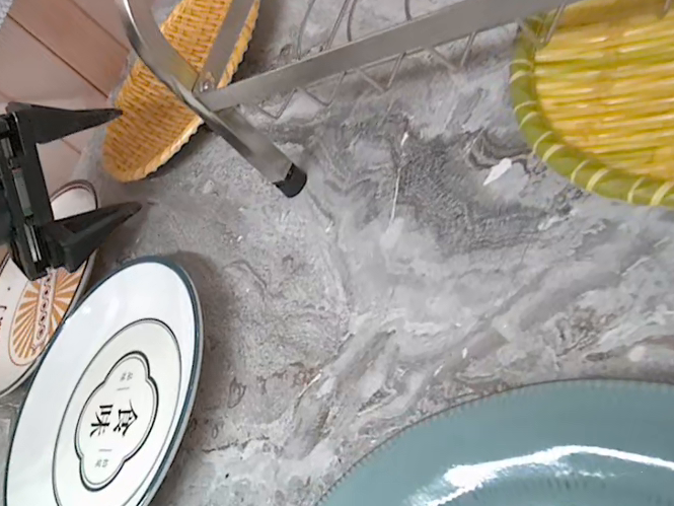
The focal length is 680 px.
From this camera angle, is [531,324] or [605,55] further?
[605,55]

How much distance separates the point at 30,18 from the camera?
0.706 meters

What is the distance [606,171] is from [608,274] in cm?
3.3

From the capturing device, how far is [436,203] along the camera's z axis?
1.106 ft

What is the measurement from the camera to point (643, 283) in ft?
0.856

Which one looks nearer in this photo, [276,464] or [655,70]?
[655,70]

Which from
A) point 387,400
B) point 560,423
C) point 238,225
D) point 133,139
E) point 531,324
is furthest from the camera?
point 133,139

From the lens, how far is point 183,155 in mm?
525

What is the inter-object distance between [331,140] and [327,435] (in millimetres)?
172

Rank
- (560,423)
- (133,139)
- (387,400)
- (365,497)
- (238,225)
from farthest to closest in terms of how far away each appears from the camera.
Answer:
(133,139), (238,225), (387,400), (365,497), (560,423)

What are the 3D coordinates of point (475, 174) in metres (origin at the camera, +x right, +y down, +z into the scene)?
(0.055, -0.029, 0.331)

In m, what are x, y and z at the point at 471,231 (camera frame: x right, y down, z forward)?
(0.052, -0.006, 0.315)

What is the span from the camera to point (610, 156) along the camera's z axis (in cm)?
27.0

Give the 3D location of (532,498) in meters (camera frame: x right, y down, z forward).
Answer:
(0.059, 0.074, 0.230)

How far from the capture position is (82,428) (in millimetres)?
425

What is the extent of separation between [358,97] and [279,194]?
6.5 centimetres

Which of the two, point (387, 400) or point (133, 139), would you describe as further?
point (133, 139)

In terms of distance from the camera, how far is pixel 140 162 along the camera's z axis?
0.533 meters

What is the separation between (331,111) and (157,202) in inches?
6.43

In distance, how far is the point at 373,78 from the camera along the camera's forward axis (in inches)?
16.28

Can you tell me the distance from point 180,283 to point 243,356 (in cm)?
6.4

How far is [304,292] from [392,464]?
125 mm

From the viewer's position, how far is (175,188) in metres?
0.509
